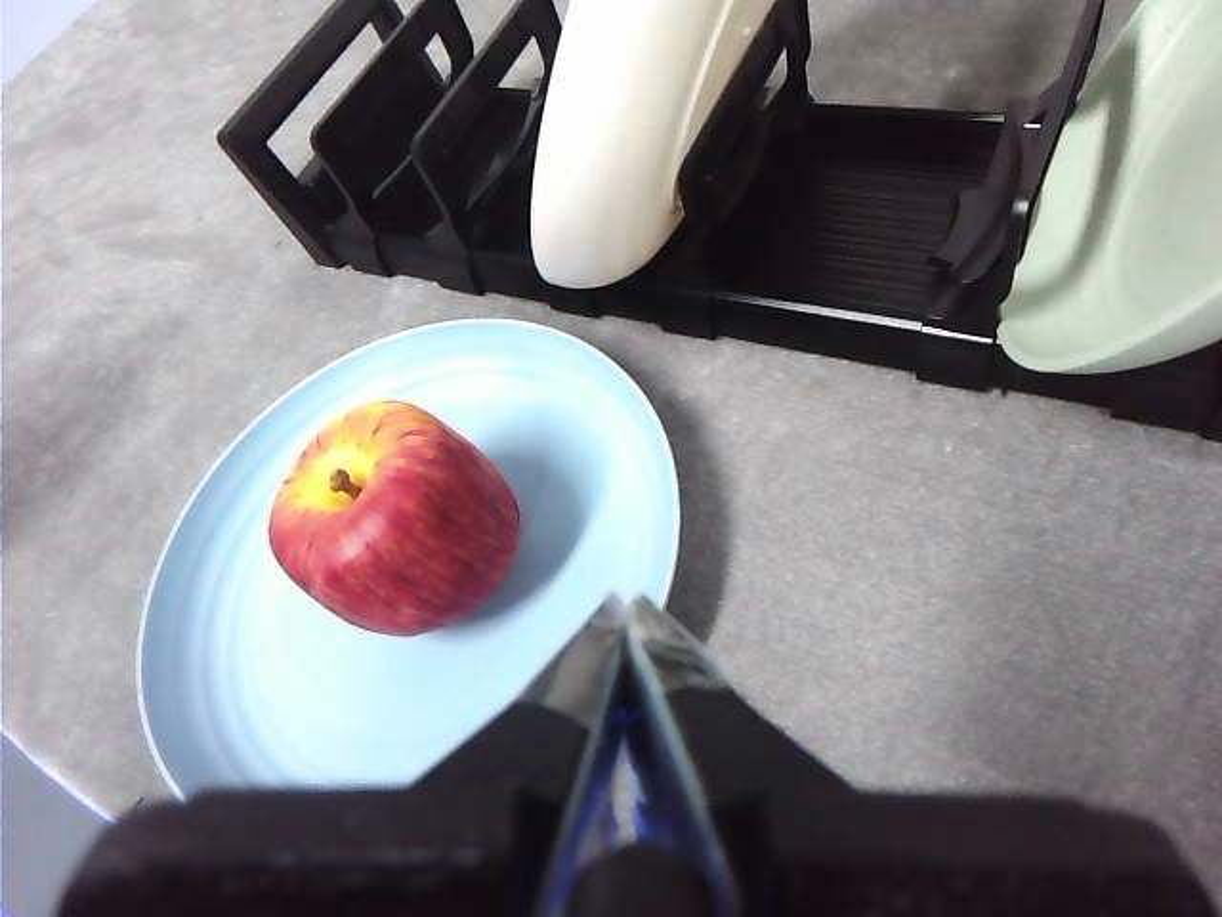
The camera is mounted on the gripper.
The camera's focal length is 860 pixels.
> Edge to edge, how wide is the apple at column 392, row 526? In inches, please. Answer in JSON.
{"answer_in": 3}
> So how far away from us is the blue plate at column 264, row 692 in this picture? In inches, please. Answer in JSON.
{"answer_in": 12}
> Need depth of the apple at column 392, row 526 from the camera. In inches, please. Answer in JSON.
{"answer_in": 10}
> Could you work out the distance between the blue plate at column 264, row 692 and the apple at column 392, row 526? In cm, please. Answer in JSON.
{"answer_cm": 10}
